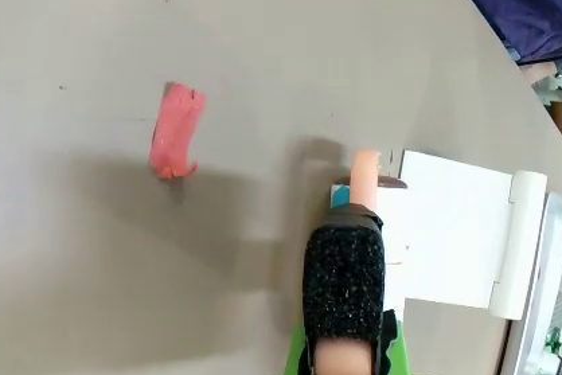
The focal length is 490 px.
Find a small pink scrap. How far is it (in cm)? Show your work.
Location: (175, 128)
Endpoints: (171, 179), (183, 83)
Span in pixels = √((183 − 171)² + (179 − 83)²) = 97 px
True span ≈ 3.9 cm
Distance from the camera = focal length × true span ÷ span in pixels = 490 × 3.9 ÷ 97 = 19.7 cm
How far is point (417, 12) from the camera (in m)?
0.33
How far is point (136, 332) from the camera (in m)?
0.18
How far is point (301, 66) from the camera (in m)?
0.24
